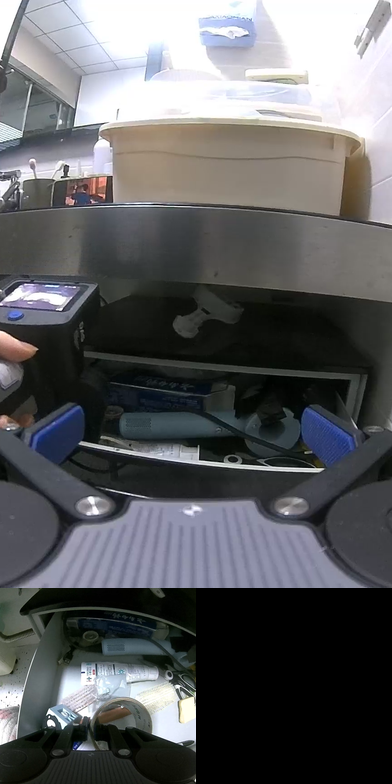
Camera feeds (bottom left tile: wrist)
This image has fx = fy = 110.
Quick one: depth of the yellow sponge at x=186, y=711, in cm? Looks like 19.2 cm.
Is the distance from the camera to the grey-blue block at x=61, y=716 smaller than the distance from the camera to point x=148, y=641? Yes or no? yes
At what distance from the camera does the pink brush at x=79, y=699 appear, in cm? It's roughly 21.2 cm from the lens.
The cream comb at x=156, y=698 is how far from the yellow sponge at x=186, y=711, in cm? About 8.9 cm.
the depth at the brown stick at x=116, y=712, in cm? 19.8 cm or so.
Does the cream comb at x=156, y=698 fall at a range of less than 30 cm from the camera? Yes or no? yes
